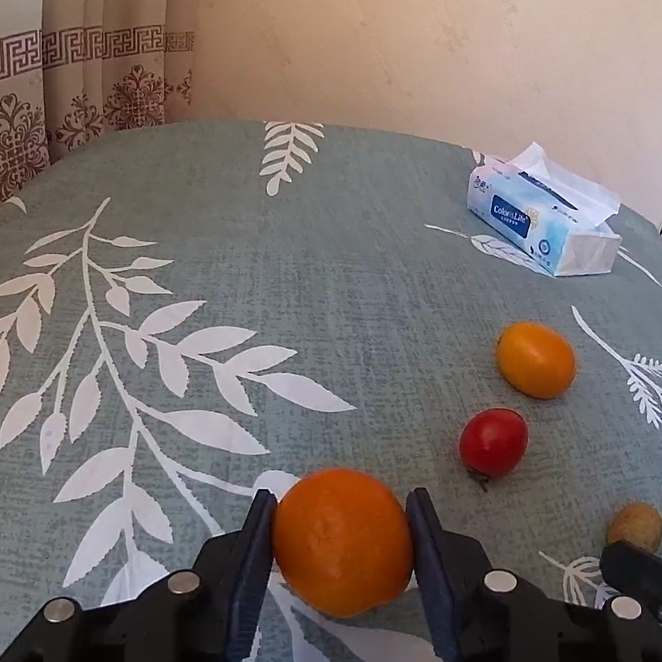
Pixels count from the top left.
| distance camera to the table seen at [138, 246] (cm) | 25 |
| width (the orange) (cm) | 4 |
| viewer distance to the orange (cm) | 10 |
